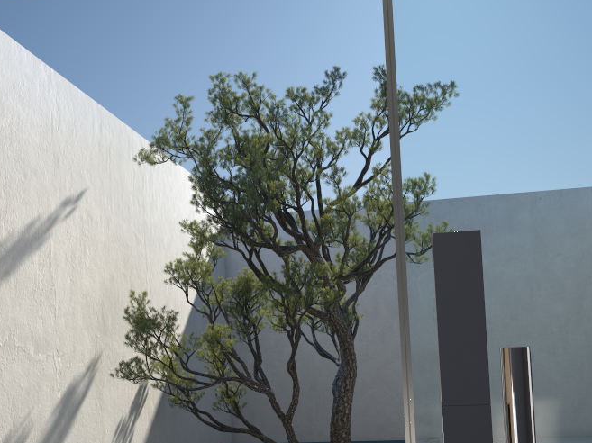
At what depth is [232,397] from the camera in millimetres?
6570

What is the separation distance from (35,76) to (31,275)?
131cm

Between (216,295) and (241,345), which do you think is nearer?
(216,295)

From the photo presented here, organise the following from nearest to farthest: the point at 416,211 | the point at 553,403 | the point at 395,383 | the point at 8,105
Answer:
the point at 553,403 → the point at 416,211 → the point at 8,105 → the point at 395,383

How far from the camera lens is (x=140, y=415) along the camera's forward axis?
6.44 meters

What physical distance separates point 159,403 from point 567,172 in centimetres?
459

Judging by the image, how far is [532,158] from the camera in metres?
3.47

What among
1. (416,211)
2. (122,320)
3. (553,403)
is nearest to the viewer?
(553,403)

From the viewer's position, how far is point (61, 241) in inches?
210

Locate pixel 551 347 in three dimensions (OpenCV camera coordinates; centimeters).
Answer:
(106, 52, 332)

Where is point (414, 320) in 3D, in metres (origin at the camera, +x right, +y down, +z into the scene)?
(0.51, 0.43, 3.43)

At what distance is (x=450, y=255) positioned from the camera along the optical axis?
90 centimetres

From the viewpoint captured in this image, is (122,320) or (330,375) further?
(330,375)

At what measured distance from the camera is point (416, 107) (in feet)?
11.8

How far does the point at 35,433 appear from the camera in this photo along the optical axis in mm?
4705

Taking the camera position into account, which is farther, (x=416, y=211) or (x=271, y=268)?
(x=271, y=268)

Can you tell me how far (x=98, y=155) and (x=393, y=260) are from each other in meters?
4.28

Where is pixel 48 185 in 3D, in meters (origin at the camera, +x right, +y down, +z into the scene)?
(-1.63, -0.23, 5.24)

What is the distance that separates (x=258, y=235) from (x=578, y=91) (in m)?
3.29

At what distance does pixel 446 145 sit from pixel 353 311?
10.9ft

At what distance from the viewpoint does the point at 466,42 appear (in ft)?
11.8

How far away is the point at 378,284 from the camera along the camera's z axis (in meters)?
9.34

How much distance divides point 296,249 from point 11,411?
2427mm
